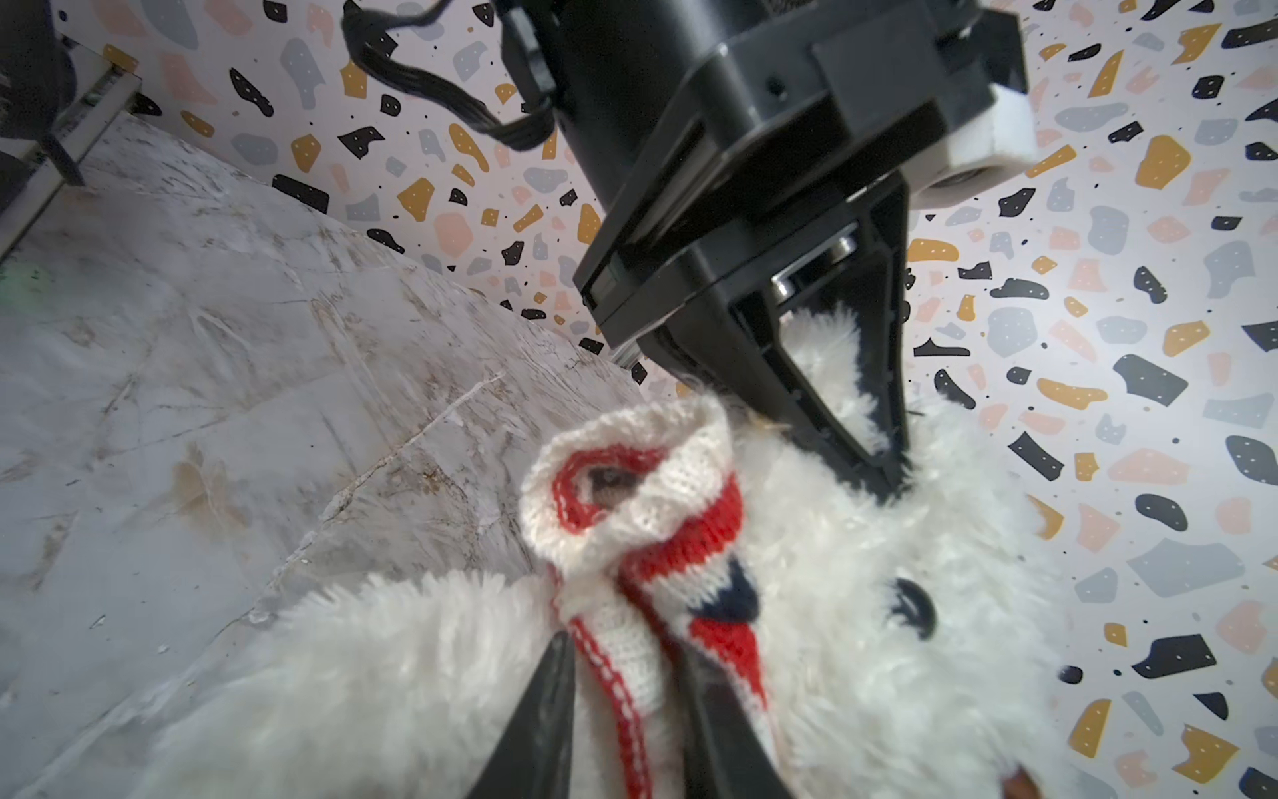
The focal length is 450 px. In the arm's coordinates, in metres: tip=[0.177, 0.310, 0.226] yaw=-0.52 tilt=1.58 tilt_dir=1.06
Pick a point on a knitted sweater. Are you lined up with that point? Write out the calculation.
Knitted sweater: at (664, 527)
Where the gripper would land, going straight down: (623, 651)
Gap right in the image ≈ -0.016 m, after correcting for the viewing angle (in raw pixels, the point is right of the landing spot)
Gap up in the image ≈ -0.001 m
Image right, in the arm's axes = (cos(yaw), sin(yaw)) = (cos(-0.52), sin(-0.52)) = (0.868, -0.497)
Image up, in the arm's axes = (-sin(yaw), cos(yaw)) = (0.497, 0.868)
Move = gap right × image right + gap up × image up = -0.016 × (0.868, -0.497) + (-0.001) × (0.497, 0.868) = (-0.014, 0.007) m
New position = tip + move = (0.177, 0.310) + (-0.014, 0.007) = (0.163, 0.317) m
Length of the move = √((-0.014)² + 0.007²) = 0.016 m
Lined up (within 0.02 m)? 0.016 < 0.02, so yes
